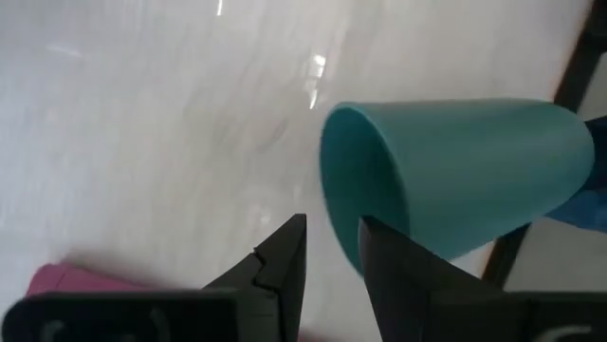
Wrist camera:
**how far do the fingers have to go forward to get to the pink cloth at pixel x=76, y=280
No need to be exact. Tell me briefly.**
Still 6cm.

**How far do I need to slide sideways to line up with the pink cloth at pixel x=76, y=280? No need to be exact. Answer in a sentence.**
It comes to 16cm to the left.

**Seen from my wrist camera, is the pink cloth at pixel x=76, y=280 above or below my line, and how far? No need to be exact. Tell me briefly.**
Should be 8cm down.

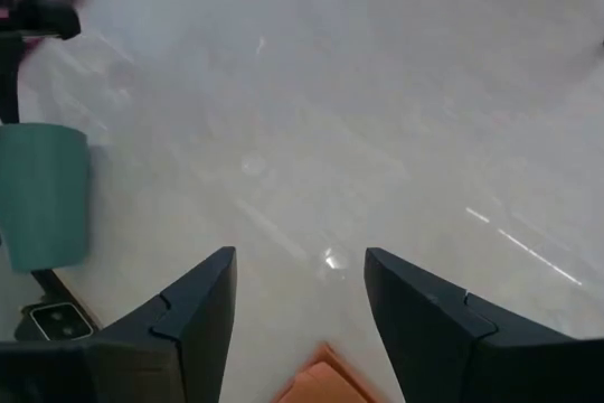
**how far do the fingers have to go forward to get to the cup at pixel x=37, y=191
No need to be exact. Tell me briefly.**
Still 21cm.

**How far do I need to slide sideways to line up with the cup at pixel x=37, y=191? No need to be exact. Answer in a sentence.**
It comes to 22cm to the left.

